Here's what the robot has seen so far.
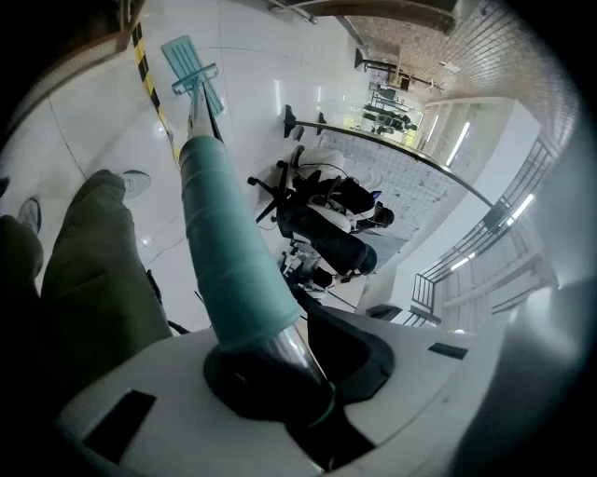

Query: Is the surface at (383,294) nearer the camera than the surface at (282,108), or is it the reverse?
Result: The surface at (282,108)
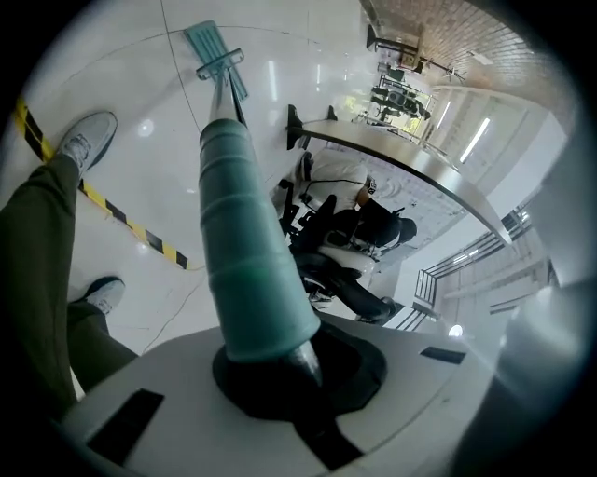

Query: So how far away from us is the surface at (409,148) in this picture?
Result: 29.7 inches
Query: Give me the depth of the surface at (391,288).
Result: 115.8 inches
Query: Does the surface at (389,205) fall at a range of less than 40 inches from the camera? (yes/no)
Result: No
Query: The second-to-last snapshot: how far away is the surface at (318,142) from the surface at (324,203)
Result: 44.6 inches
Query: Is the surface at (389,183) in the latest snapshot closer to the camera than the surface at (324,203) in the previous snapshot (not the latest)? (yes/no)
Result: No
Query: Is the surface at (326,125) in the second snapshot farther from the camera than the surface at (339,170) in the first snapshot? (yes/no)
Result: No
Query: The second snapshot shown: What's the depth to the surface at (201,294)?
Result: 26.6 inches
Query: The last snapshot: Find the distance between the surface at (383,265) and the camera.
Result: 95.2 inches
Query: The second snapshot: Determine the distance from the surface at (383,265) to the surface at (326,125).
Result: 99.5 inches
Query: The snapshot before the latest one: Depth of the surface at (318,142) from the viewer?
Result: 61.9 inches
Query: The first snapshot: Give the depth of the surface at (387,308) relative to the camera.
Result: 116.7 inches
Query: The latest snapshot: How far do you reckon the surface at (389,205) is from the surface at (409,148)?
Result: 29.7 inches
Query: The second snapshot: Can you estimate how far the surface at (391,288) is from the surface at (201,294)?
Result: 146.9 inches
